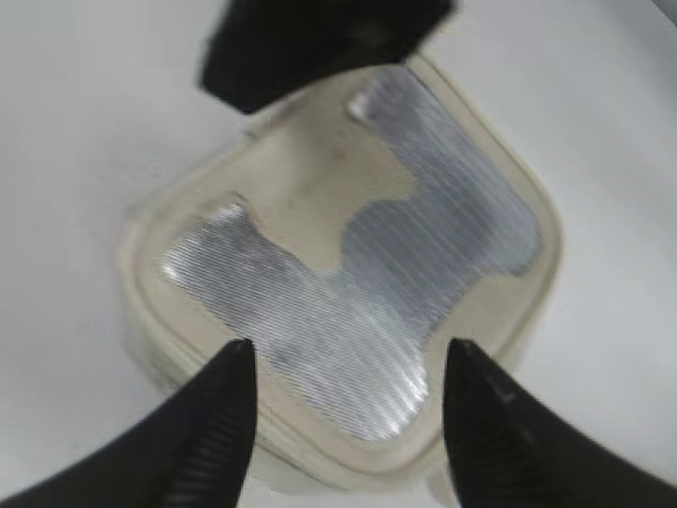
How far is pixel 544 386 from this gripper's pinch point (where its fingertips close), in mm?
305

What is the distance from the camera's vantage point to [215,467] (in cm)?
8.8

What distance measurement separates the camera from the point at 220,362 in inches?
4.04

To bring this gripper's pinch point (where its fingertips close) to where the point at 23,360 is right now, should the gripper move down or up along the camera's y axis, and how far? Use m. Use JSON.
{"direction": "down", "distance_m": 0.039}

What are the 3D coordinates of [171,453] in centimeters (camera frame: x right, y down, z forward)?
(-2.3, 3.0, 7.4)

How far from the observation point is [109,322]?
0.317 m

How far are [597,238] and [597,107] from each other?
140 millimetres

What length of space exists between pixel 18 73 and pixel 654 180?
528mm

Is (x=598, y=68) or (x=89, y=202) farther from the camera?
(x=598, y=68)

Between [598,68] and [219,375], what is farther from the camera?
[598,68]

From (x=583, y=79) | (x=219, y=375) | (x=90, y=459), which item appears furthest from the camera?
(x=583, y=79)

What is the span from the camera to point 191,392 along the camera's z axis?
3.60 inches

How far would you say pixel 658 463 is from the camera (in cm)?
37.9

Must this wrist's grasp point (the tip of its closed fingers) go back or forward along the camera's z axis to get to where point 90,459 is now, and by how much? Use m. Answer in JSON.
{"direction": "back", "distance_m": 0.048}

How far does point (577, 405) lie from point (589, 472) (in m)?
0.351

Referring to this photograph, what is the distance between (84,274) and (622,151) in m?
0.462

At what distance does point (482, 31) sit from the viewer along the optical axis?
0.495 m

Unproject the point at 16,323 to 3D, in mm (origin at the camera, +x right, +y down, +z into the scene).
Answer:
(-187, 50, 305)

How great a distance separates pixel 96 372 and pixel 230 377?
0.247 m

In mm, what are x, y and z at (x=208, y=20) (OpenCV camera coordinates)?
(-103, -172, 418)

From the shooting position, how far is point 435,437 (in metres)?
0.216

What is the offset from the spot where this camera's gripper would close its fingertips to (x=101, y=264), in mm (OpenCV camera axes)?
(-151, -15, 208)

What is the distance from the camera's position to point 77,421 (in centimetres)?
29.4

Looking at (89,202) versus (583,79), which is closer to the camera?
(89,202)

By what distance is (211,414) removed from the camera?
0.086m

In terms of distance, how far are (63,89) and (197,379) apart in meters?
0.340

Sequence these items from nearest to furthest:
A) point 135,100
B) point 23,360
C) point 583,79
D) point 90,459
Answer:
point 90,459 < point 23,360 < point 135,100 < point 583,79
